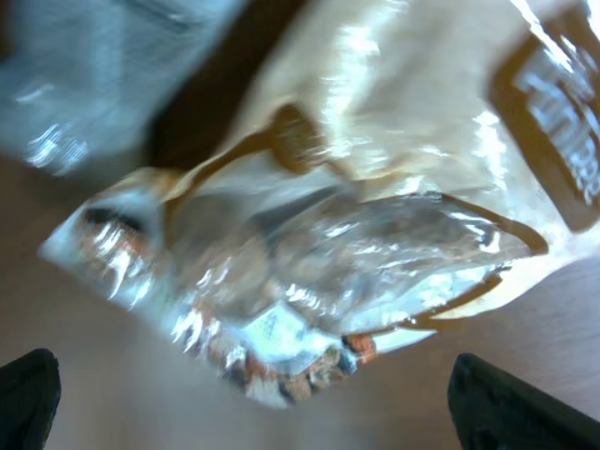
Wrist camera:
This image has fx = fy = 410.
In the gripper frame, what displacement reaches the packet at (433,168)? 7.0 cm right, then 2.5 cm up, then 8.1 cm forward
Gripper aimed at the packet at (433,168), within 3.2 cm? No
